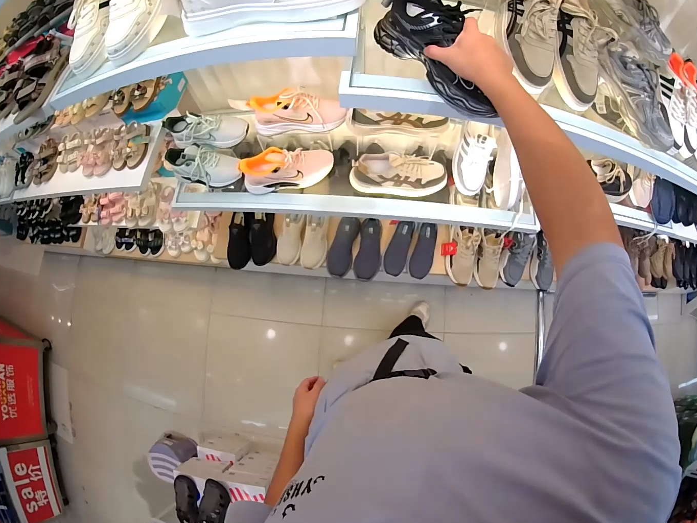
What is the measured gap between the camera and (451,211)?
2.868ft

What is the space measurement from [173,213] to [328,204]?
2.054 ft

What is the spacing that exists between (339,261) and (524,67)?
931 millimetres

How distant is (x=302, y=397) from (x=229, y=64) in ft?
3.195

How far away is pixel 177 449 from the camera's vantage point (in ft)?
4.031

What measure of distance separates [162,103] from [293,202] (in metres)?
0.525

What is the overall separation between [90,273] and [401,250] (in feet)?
7.181

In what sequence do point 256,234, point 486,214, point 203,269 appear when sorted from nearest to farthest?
1. point 486,214
2. point 256,234
3. point 203,269

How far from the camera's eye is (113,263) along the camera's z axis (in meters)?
1.610

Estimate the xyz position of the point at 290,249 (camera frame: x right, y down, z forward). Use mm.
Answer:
(-235, -48, 1258)

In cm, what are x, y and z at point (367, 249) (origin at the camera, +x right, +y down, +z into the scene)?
(7.6, -4.7, 124.5)

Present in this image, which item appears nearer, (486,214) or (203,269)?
(486,214)

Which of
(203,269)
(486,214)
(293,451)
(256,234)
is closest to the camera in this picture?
(293,451)

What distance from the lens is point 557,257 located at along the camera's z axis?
0.846 feet

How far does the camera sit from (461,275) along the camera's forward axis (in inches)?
47.68

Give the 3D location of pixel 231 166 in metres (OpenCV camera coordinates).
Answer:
(-0.340, -0.275, 0.834)

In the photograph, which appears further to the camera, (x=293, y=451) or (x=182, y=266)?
(x=182, y=266)

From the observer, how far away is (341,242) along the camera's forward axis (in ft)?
4.032

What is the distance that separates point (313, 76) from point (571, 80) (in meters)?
0.727

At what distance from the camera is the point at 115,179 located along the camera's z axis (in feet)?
2.458

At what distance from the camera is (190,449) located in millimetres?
1285

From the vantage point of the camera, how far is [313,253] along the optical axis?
1.236 meters
